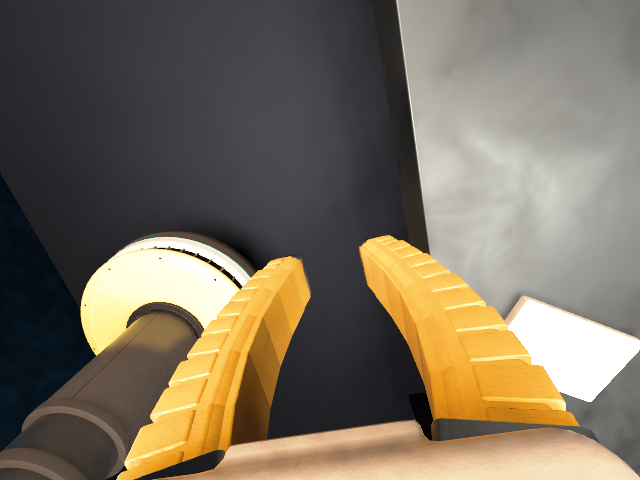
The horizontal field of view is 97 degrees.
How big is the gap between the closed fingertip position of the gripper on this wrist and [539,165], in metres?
0.17

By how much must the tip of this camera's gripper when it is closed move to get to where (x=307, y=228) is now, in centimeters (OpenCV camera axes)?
(-4.7, -5.4, 70.3)

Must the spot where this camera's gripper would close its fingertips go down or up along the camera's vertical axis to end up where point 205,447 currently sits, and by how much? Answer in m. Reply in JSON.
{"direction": "down", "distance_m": 0.028}

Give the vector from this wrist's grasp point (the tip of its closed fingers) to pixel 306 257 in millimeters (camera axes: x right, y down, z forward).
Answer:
(-52, 38, 734)

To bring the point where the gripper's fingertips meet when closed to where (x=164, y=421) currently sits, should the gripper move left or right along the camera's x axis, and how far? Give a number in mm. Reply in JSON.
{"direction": "left", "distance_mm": 47}

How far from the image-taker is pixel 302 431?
1.15 metres

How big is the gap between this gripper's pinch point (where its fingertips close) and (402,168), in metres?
0.13

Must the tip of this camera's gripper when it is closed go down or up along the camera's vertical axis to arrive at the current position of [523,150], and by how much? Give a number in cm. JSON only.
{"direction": "up", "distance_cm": 8.1}

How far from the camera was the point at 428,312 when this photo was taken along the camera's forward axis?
0.09 meters

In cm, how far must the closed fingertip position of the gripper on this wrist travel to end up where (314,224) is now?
70.1

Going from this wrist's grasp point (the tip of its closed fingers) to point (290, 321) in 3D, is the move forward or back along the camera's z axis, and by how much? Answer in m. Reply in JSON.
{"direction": "back", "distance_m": 0.029}

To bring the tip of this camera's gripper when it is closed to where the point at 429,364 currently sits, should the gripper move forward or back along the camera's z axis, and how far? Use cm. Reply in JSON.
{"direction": "back", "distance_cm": 9.6}

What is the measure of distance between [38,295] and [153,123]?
0.66 m

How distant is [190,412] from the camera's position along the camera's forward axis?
0.233ft

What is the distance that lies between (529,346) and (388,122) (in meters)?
0.67

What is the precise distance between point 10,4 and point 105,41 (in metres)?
0.24

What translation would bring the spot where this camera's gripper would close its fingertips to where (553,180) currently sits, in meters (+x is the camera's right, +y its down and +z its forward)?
(0.160, -0.061, 0.036)

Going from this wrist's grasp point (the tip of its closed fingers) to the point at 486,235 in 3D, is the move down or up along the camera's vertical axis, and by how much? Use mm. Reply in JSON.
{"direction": "up", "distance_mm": 22}

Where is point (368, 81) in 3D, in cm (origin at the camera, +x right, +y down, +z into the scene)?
(12.6, -41.3, 73.4)

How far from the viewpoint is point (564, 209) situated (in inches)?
8.24
